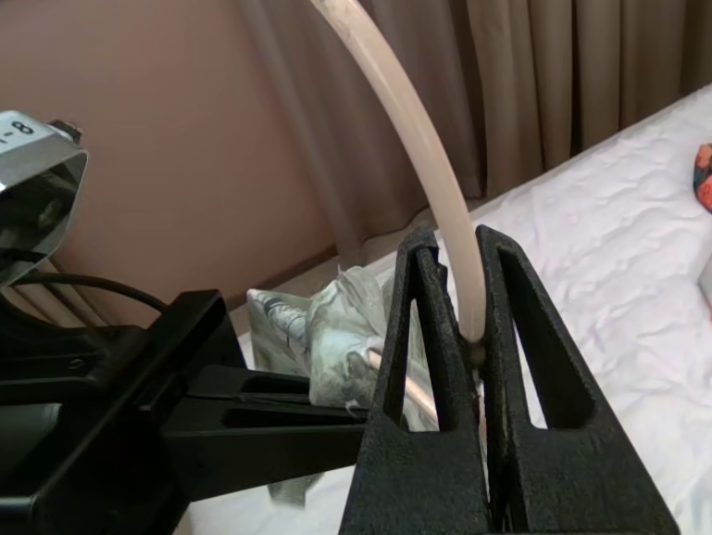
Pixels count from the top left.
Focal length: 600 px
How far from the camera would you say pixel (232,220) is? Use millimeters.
approximately 1902 mm
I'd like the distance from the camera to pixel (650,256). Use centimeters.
approximately 90.8 cm
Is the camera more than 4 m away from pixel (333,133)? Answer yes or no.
no
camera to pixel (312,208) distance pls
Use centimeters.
approximately 200.1 cm
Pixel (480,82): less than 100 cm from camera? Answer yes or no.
no
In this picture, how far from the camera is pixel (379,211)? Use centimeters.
approximately 208.6 cm
